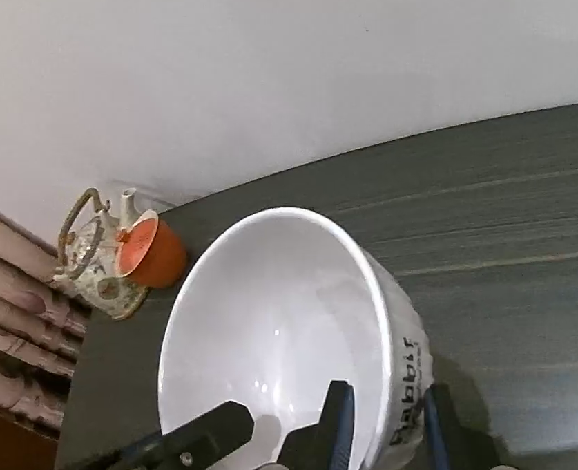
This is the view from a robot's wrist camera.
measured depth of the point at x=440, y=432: 9 centimetres
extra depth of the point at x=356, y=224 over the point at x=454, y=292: 10 centimetres
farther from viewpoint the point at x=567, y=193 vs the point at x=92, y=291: The point at x=92, y=291
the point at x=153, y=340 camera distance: 52 centimetres
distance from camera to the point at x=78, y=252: 56 centimetres
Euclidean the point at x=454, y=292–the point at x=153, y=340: 38 centimetres
